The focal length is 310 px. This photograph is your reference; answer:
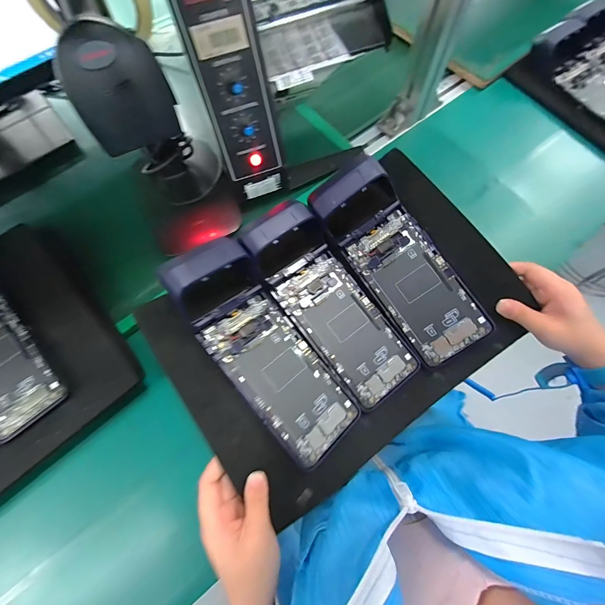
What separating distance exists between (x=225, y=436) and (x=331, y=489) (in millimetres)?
111

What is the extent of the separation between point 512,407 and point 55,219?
83.9 cm

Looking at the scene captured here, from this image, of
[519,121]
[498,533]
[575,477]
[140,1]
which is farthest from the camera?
[519,121]

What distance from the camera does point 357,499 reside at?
25.3 cm

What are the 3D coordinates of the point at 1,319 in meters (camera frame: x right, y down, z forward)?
(-0.331, 0.018, 0.344)

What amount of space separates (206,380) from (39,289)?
0.25 m

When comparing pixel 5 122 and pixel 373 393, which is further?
pixel 5 122

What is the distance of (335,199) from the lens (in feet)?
1.05

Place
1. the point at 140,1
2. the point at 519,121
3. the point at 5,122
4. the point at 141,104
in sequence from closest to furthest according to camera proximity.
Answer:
the point at 141,104 < the point at 140,1 < the point at 5,122 < the point at 519,121

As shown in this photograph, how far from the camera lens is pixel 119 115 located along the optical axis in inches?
9.21

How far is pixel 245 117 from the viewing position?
13.58 inches

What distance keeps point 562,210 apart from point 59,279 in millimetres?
867

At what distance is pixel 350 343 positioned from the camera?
0.33 meters

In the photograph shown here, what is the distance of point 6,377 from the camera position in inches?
12.97

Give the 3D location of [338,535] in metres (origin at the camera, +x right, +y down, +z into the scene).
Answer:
(0.027, 0.174, 0.234)

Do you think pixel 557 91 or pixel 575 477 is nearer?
pixel 575 477

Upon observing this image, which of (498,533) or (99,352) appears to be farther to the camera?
(99,352)

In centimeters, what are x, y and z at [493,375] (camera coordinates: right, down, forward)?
(38.1, 14.6, 62.6)

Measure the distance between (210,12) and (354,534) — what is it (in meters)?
0.45

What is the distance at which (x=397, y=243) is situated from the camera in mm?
330

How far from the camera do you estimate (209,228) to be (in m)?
0.41

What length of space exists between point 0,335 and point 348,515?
397 mm

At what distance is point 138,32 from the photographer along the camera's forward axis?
294 millimetres
